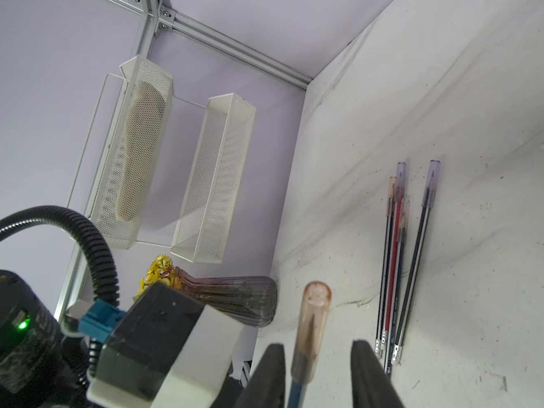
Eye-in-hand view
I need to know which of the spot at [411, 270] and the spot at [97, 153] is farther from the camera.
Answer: the spot at [97, 153]
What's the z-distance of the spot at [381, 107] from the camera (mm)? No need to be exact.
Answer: 385 mm
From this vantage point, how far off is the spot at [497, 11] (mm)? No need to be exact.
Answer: 232 mm
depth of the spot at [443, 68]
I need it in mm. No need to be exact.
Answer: 283 mm
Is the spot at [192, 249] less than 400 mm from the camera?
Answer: no
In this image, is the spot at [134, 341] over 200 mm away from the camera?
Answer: no
